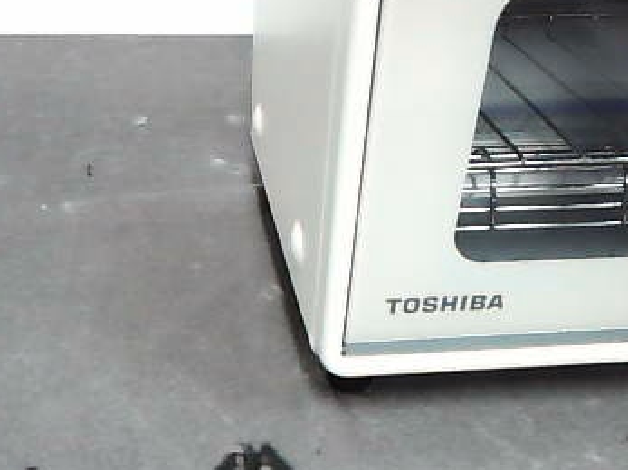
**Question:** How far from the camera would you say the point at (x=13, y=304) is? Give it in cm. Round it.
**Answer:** 35 cm.

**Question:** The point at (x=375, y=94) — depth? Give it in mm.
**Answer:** 234 mm.

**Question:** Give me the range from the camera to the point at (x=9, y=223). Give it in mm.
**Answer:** 410 mm.

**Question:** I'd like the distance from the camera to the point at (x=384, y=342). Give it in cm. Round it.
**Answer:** 28 cm.

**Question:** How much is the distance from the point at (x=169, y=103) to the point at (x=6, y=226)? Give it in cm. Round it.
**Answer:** 19 cm.

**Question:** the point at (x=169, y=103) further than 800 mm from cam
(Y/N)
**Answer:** N.

